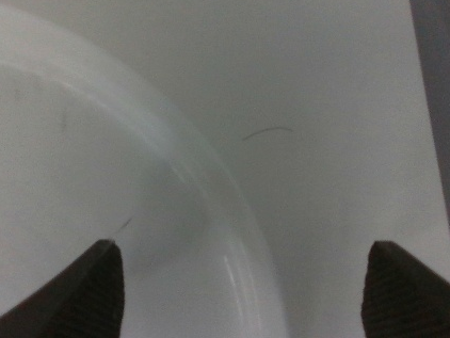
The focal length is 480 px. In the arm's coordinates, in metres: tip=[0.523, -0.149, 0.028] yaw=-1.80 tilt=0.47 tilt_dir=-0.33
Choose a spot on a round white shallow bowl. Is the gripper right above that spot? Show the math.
Round white shallow bowl: pixel (38, 150)
Going straight down, the gripper lands at: (239, 273)
Error right in the picture ≈ -0.054 m
Error up in the picture ≈ 0.033 m
Picture right, in the arm's axes = (cos(yaw), sin(yaw)) = (cos(-1.80), sin(-1.80)) = (-0.227, -0.974)
Picture up, in the arm's axes = (-sin(yaw), cos(yaw)) = (0.974, -0.227)
Move = error right * picture right + error up * picture up = -0.054 * (-0.227, -0.974) + 0.033 * (0.974, -0.227) = (0.044, 0.045) m
Target = tip + move = (0.523, -0.149) + (0.044, 0.045) = (0.567, -0.104) m
Distance to move = sqrt(0.044^2 + 0.045^2) = 0.063 m
Lined up (within 0.02 m)? 0.063 >= 0.02, so no
